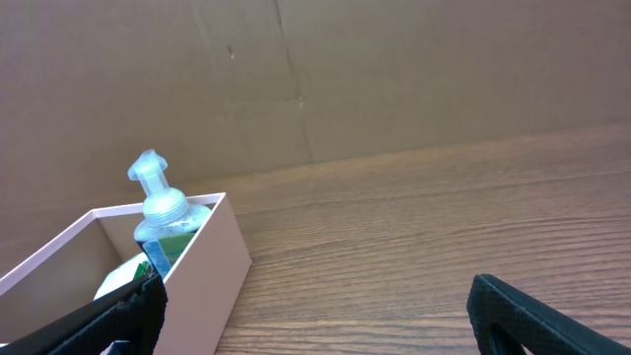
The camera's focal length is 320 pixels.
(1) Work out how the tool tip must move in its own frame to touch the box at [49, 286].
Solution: left by 28.3 centimeters, down by 17.7 centimeters, forward by 18.5 centimeters
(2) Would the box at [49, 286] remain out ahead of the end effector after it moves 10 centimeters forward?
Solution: yes
